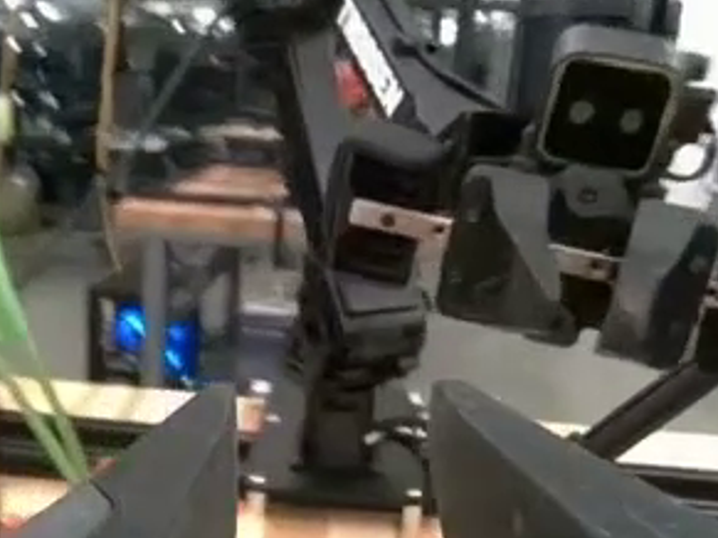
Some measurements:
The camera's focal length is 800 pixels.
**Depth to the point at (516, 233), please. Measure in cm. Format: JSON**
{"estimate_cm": 28.4}

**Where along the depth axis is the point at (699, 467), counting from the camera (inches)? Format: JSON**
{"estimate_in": 25.8}

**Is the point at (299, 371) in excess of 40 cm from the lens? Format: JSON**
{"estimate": true}

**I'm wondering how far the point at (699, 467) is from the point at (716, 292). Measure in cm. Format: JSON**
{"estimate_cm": 40.1}

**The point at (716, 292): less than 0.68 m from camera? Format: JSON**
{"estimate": true}

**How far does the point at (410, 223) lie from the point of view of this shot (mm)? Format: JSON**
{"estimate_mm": 323}

